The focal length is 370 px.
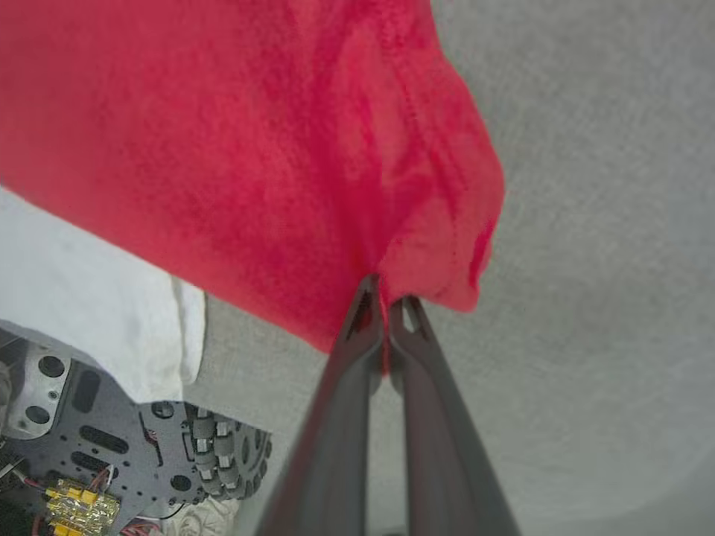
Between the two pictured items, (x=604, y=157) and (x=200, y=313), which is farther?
(x=200, y=313)

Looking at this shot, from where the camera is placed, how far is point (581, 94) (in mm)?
126

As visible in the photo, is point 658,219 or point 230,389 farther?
point 230,389

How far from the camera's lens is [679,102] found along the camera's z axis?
0.125 m

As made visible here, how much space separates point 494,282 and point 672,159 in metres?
0.086

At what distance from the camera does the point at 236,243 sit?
14.2 centimetres

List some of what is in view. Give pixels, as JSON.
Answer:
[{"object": "roller wheel", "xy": [225, 455]}]

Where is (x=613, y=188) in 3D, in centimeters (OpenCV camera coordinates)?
(10.3, -3.2, 13.9)

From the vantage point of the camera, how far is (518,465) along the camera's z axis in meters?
0.201

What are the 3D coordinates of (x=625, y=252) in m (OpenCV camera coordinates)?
(0.118, -0.007, 0.151)

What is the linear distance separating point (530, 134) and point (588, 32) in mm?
39

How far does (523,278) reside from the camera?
154 mm

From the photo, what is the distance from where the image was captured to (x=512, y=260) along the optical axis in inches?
5.92

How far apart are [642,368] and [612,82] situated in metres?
0.140

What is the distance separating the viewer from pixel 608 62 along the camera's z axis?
0.401 feet

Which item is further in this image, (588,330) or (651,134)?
(588,330)

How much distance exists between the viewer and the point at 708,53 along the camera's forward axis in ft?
0.395

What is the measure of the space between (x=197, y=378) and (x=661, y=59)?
0.235m
